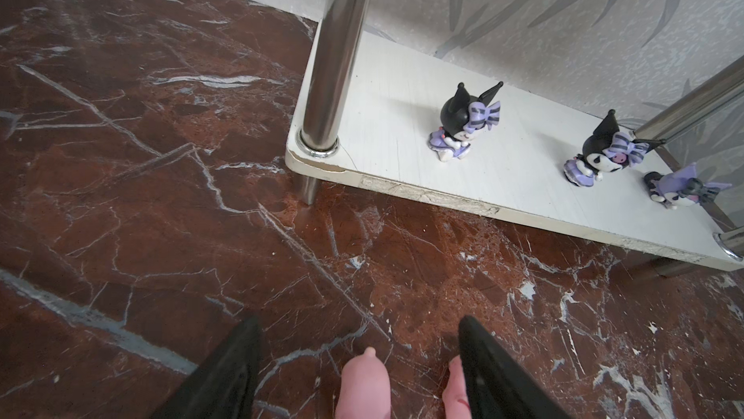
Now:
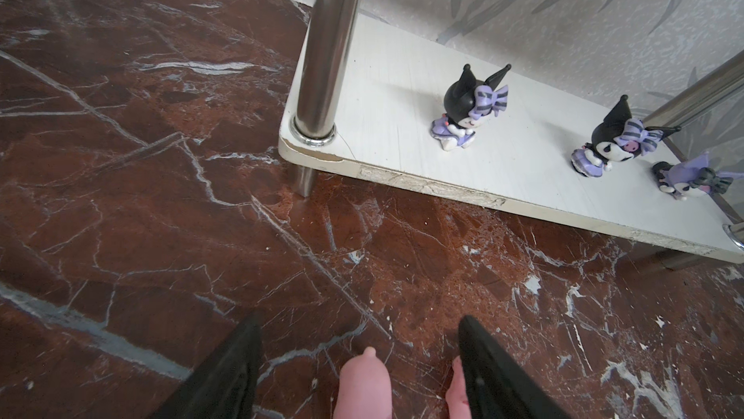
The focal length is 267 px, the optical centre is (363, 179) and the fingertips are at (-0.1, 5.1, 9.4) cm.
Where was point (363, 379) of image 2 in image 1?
[363, 378]
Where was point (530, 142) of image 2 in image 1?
[524, 153]
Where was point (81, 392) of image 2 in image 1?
[102, 386]
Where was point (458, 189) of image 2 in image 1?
[454, 198]
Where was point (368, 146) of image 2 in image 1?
[369, 157]
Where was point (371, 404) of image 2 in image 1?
[370, 402]
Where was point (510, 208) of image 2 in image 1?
[504, 217]
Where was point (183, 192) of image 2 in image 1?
[195, 199]
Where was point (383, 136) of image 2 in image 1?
[383, 147]
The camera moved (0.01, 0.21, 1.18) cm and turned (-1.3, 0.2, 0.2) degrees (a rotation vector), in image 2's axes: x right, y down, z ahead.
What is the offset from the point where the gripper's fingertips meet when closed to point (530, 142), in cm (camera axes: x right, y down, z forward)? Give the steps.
Match in image 1: (524, 153)
Lens distortion: small
With the camera's turn undone = (524, 153) rotated by (1.3, -0.2, -0.2) degrees = (523, 146)
Parallax in x = 523 − 530 = -7 px, too small to triangulate
Estimated depth ≈ 25.7 cm
Right of the camera ≈ 16.1 cm
Down from the camera ≈ -3.3 cm
From the fingertips = (right, down, depth) − fingertips = (16.1, -3.3, 25.7) − (-0.1, 5.1, 9.4) = (16.2, -8.4, 16.3) cm
Would the fingertips close on that exact spot? no
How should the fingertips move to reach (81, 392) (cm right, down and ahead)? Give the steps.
Match in image 1: (102, 386)
Lens distortion: small
With the camera's turn undone = (102, 386) rotated by (1.3, -0.2, -0.2) degrees = (105, 378)
Parallax in x = 105 − 81 = 24 px
Pixels from centre = 105 − 363 = -258 px
Depth = (focal length × move right − pixels from centre × move ahead) / parallax = (267 × 0.01 − (-258) × 1.18) / 24 = (2.67 − (-304.44)) / 24 = 307.11 / 24 = 12.8 cm
Right of the camera ≈ -13.6 cm
Down from the camera ≈ 9.6 cm
From the fingertips = (right, down, depth) − fingertips = (-13.6, 9.6, 12.8) − (-0.1, 5.1, 9.4) = (-13.5, 4.5, 3.4) cm
Would the fingertips close on that exact spot? no
